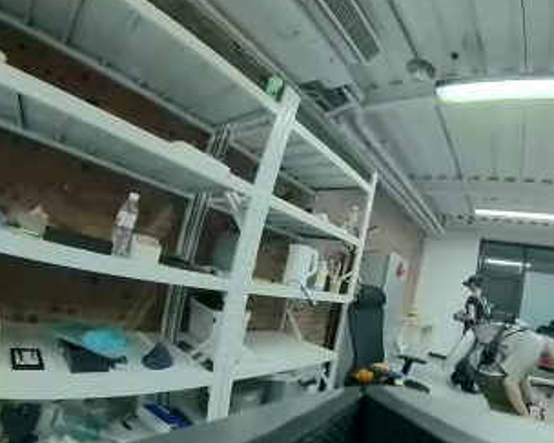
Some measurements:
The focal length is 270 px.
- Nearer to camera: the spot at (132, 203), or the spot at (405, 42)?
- the spot at (132, 203)
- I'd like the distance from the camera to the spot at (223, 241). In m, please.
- ~1.69m
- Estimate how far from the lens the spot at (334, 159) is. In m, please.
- ~1.58m
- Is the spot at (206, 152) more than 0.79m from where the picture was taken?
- yes
